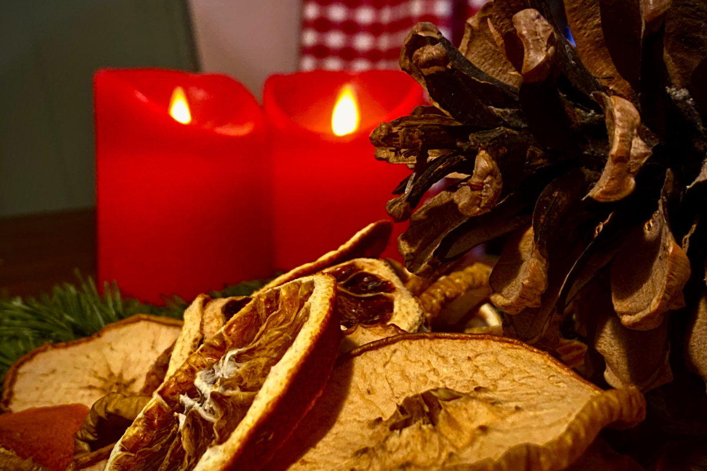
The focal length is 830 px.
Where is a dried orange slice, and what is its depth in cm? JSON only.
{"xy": [374, 295], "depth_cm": 26.6}
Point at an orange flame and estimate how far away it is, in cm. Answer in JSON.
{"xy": [345, 112], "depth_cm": 36.0}
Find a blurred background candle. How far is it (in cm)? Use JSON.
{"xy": [179, 183], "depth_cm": 33.7}
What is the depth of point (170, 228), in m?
0.336
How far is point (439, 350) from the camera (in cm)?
22.7
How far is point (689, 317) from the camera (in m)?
0.218
